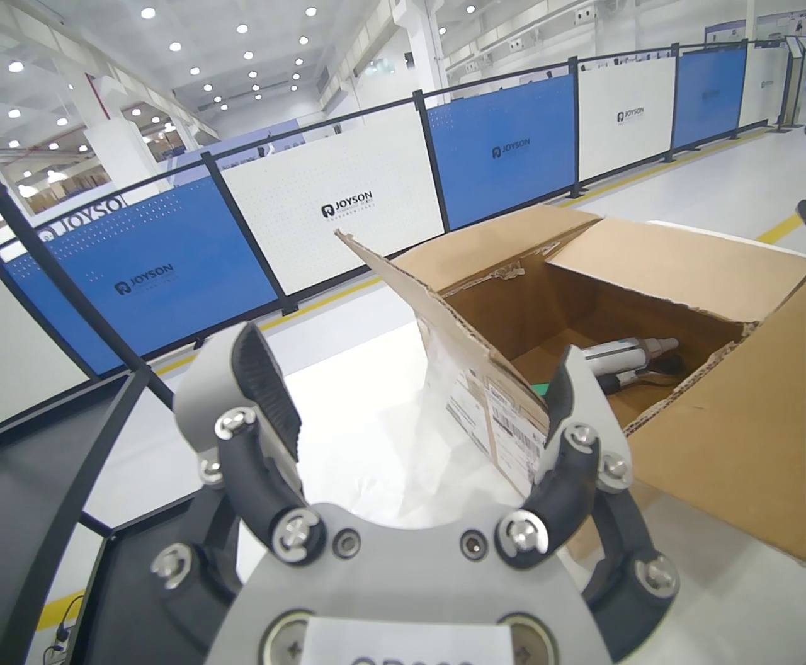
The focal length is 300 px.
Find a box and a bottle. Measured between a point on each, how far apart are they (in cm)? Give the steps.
Box: at (499, 294), depth ≈ 38.3 cm
Bottle: at (631, 354), depth ≈ 35.3 cm
Difference across the image ≈ 16.8 cm
Depth difference = 38.3 - 35.3 = 3.0 cm
Total distance = sqrt(difference across the image^2 + depth difference^2) = sqrt(16.8^2 + 3.0^2) = 17.1 cm
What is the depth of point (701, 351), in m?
0.338
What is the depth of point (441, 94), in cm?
223.5
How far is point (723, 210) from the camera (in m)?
1.967
